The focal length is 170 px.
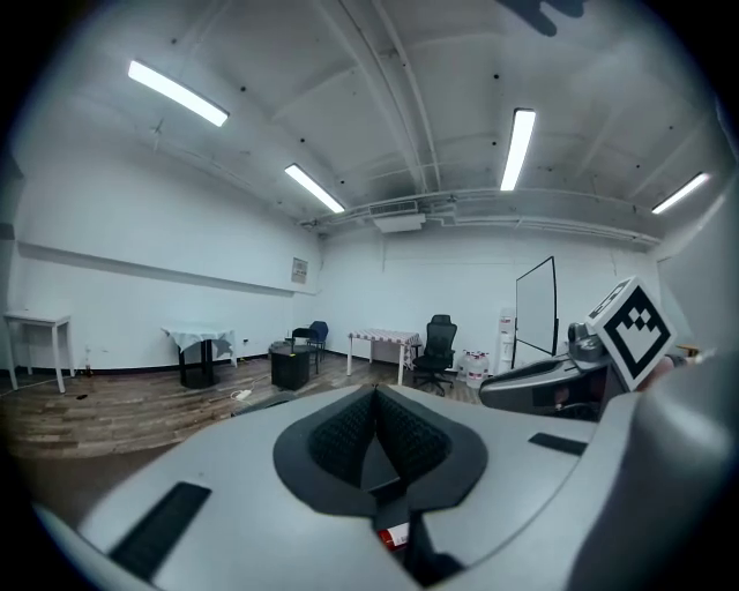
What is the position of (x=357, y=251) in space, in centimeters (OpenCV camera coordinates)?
(-38.5, -118.9, 443.8)

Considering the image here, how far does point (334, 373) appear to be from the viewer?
10.322 feet

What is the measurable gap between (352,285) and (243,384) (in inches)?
123.34

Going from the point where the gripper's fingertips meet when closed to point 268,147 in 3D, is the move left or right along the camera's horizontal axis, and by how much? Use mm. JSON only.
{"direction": "left", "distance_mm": 1669}

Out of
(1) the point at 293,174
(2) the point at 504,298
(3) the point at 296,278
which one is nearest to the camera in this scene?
(1) the point at 293,174

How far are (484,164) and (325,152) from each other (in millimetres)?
2859

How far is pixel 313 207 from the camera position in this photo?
12.476 feet

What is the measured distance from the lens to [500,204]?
9.556 feet

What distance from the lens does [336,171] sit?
283.4cm

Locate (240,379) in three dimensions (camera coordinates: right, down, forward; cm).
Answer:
(-206.8, 130.2, 221.9)

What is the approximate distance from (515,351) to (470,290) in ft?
4.741

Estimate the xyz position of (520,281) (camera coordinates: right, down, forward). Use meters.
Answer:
(2.362, -0.251, 2.299)

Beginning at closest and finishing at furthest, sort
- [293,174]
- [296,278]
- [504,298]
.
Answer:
1. [293,174]
2. [504,298]
3. [296,278]

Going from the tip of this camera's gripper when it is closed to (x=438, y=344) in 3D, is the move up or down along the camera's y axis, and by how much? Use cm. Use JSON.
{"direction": "down", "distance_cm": 80.5}

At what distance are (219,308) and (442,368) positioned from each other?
396.9 cm

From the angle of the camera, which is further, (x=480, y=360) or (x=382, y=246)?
(x=382, y=246)

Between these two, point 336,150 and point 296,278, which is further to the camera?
point 296,278

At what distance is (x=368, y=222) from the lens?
167.40 inches

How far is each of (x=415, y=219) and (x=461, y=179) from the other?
1.313 m

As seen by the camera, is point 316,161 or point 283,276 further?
point 283,276

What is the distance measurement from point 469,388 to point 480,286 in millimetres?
1956

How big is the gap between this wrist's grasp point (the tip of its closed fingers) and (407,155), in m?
3.230

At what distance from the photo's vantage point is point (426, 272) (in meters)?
3.685

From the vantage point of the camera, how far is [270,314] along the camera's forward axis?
3.575 meters

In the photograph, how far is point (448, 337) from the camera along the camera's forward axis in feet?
9.391

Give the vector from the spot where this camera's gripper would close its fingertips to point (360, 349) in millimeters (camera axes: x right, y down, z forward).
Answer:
(-284, 1224, 4019)

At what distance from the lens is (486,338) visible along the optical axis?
3.045 m
